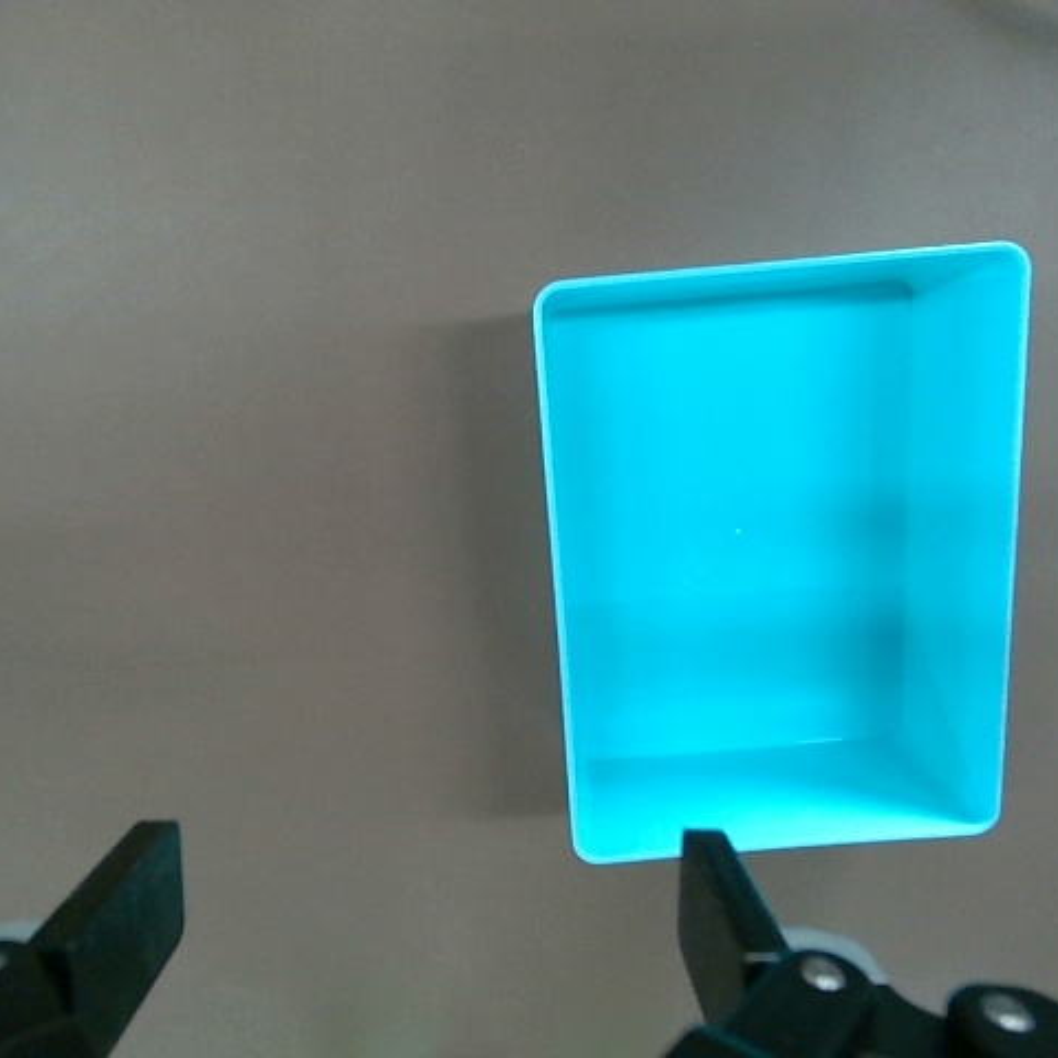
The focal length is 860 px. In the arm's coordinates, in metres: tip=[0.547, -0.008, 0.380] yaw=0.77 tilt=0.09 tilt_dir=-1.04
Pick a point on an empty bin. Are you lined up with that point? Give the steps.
Empty bin: pixel (779, 576)
Spot straight below the gripper: (484, 502)
Offset right in the picture ≈ 0.189 m
Offset up in the picture ≈ -0.051 m
Picture right, in the arm's axes = (cos(yaw), sin(yaw)) = (cos(0.77), sin(0.77)) = (0.718, 0.696)
Picture up, in the arm's axes = (-sin(yaw), cos(yaw)) = (-0.696, 0.718)
Move = offset right × picture right + offset up × picture up = 0.189 × (0.718, 0.696) + (-0.051) × (-0.696, 0.718) = (0.171, 0.095) m
New position = tip + move = (0.547, -0.008) + (0.171, 0.095) = (0.718, 0.087) m
Length of the move = √(0.171² + 0.095²) = 0.196 m
Lined up (within 0.02 m)? 0.196 ≥ 0.02, so no
